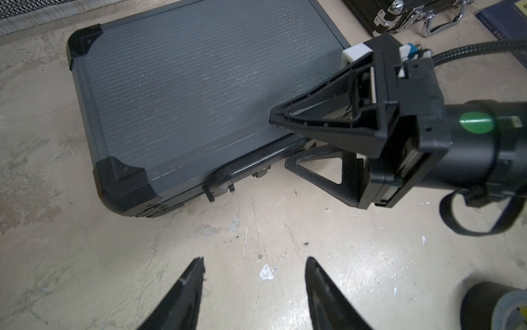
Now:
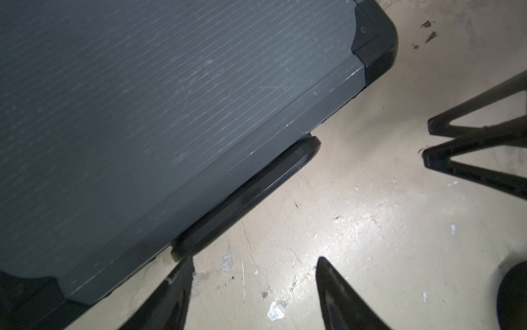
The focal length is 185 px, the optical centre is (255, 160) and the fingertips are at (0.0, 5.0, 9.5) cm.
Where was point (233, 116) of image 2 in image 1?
[265, 103]
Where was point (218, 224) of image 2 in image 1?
[242, 168]
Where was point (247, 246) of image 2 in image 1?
[253, 215]
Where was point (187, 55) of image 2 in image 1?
[243, 66]
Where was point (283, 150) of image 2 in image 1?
[292, 131]
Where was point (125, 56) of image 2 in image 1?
[208, 60]
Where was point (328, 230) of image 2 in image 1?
[319, 217]
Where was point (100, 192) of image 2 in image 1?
[180, 128]
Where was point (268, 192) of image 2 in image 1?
[277, 155]
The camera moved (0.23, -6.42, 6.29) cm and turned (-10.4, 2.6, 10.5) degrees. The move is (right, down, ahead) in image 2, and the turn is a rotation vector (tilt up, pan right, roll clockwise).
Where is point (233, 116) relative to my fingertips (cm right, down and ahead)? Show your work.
Same point in image 1: (265, 103)
Lens distortion: small
Corrected for the turn = (265, 103) rotated by (10.4, -2.6, -10.5) degrees = (242, 64)
Disparity in y = 64 - 116 = -52 px
Pixels from centre = 64 - 160 = -96 px
Depth = (focal length * move down - pixels from centre * move ahead) / disparity = (185 * (-6.42) - (-96) * 6.29) / (-52) = (-1187.7 - (-603.84)) / (-52) = -583.86 / (-52) = 11.2 cm
Right of the camera: about -1.3 cm
Down from the camera: about -2.5 cm
Offset = (right, down, depth) - fingertips = (-1.3, -2.5, 11.2) - (0.0, 5.0, 9.5) = (-1.3, -7.5, 1.7) cm
Between the fingers? no
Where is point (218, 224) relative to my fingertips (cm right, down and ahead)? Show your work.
Same point in image 1: (242, 168)
Lens distortion: small
Corrected for the turn = (242, 168) rotated by (10.4, -2.6, -10.5) degrees = (232, 137)
Disparity in y = 137 - 224 = -87 px
Pixels from centre = 137 - 160 = -23 px
Depth = (focal length * move down - pixels from centre * move ahead) / disparity = (185 * (-6.42) - (-23) * 6.29) / (-87) = (-1187.7 - (-144.67)) / (-87) = -1043.03 / (-87) = 12.0 cm
Right of the camera: about -2.4 cm
Down from the camera: about 3.9 cm
Offset = (right, down, depth) - fingertips = (-2.4, 3.9, 12.0) - (0.0, 5.0, 9.5) = (-2.4, -1.1, 2.5) cm
Between the fingers? no
